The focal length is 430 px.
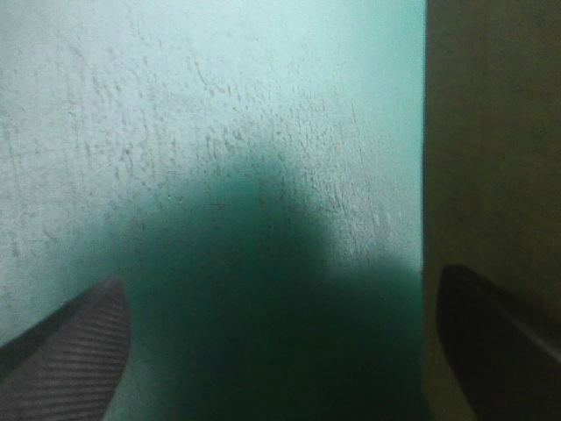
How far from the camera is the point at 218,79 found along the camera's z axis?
0.397 meters

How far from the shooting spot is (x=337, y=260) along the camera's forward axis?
1.393 ft

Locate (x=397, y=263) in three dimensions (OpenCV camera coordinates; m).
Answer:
(0.132, 0.082, 0.476)

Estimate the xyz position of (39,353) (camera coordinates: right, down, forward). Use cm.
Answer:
(-4.3, 3.0, 8.0)

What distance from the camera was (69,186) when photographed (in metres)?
0.299

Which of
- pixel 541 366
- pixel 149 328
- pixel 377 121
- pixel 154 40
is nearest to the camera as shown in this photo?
pixel 541 366

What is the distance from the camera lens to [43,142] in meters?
0.297

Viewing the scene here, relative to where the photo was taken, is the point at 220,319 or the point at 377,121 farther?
the point at 377,121

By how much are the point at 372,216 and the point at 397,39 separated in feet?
0.883

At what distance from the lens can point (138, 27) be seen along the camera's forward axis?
0.362 metres

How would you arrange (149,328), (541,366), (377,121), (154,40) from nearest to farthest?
(541,366)
(149,328)
(154,40)
(377,121)

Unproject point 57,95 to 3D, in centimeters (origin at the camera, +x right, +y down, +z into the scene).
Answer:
(-15.5, -6.6, 30.9)

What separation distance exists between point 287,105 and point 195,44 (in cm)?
10.7

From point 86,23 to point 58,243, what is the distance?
0.170 meters

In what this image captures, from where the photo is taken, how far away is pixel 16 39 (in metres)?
0.303

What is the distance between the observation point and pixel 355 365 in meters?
0.401

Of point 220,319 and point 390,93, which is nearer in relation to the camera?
point 220,319

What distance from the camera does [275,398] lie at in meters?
0.350

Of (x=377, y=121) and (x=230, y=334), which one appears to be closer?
(x=230, y=334)

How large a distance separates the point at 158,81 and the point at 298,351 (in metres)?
0.257

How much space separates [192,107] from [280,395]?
25.0 cm

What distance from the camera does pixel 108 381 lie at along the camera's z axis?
107 mm
